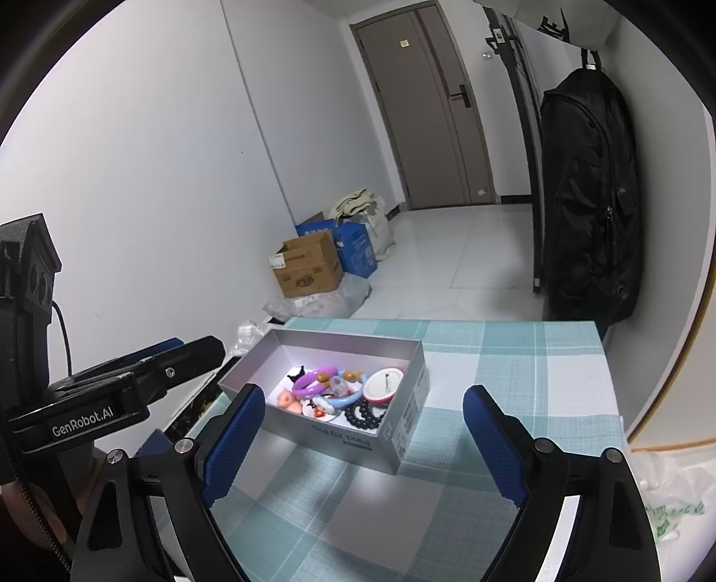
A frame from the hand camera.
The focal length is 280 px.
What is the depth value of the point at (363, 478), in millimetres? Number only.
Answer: 190
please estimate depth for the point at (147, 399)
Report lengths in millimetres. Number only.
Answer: 78
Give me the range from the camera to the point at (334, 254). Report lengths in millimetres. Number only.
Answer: 1204
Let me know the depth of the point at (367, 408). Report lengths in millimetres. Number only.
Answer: 237
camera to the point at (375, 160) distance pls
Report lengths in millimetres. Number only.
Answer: 2101
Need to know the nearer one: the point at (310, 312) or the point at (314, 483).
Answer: point at (314, 483)
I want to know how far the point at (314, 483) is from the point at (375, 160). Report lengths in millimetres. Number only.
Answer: 2379
